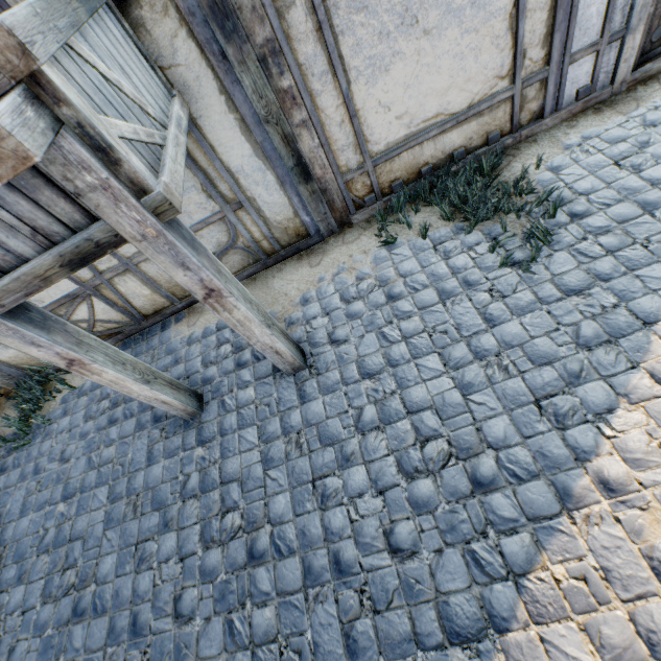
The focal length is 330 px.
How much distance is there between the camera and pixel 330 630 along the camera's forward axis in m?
2.43

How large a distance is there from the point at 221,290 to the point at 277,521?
207 cm

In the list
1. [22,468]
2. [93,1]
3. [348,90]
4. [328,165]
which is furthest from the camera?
[22,468]

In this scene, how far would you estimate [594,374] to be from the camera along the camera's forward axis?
8.61 feet

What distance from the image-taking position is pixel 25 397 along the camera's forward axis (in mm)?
5394

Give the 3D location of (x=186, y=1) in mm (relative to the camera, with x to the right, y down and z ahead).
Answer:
(-1126, -2571, 2613)

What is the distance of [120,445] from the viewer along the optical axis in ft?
13.6

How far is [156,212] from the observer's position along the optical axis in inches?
78.3

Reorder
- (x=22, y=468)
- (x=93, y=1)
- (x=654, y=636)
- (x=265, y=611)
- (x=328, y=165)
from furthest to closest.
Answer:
1. (x=22, y=468)
2. (x=328, y=165)
3. (x=265, y=611)
4. (x=93, y=1)
5. (x=654, y=636)

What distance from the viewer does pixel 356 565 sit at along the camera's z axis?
2.57m

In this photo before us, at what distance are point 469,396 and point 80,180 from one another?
3.08 m

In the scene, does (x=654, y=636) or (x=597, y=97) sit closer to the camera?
(x=654, y=636)

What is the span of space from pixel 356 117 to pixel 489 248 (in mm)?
1975

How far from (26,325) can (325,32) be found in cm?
344

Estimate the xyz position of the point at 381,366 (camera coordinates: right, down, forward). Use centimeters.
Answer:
(51, 36, 336)

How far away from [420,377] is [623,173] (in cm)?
299

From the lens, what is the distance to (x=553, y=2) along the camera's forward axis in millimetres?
3217

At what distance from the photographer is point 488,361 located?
298 cm

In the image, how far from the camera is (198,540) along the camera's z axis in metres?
3.15

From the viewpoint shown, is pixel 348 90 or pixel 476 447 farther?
pixel 348 90

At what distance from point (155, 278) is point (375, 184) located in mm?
3195

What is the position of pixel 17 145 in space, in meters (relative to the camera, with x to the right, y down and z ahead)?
(-1.24, -0.73, 1.32)

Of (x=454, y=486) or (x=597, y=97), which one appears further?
(x=597, y=97)
